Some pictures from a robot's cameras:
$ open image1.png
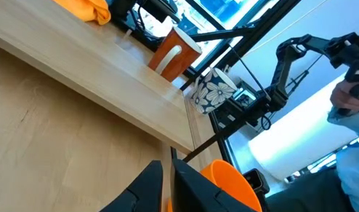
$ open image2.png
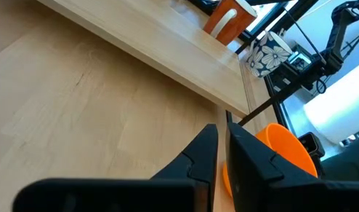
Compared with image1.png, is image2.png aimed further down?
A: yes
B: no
A
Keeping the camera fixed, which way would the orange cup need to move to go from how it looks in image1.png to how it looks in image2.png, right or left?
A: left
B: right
B
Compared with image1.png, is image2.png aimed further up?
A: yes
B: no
B
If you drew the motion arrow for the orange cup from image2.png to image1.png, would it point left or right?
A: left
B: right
A
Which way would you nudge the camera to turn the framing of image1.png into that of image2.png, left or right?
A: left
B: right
A
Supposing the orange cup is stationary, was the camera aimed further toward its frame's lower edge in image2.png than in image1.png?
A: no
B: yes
B
